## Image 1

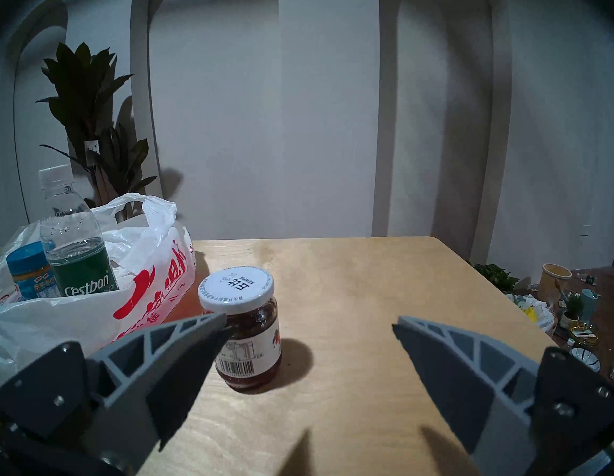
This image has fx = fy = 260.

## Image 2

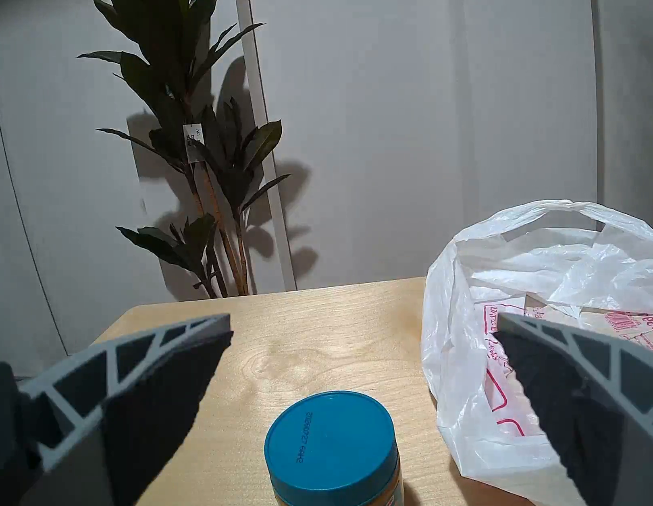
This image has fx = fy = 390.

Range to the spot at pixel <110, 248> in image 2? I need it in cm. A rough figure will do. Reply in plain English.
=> Somewhere near 183 centimeters.
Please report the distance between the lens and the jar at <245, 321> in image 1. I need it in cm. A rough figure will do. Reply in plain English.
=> I'd estimate 18 centimeters.
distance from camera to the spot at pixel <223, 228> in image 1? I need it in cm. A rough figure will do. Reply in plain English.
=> Approximately 169 centimeters.
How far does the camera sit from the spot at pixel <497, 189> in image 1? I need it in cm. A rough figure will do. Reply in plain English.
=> Roughly 145 centimeters.
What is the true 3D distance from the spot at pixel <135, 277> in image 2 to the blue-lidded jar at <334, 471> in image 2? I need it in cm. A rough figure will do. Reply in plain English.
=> Just about 189 centimeters.
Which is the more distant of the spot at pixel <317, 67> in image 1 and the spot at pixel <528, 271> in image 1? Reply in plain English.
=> It's the spot at pixel <528, 271> in image 1.
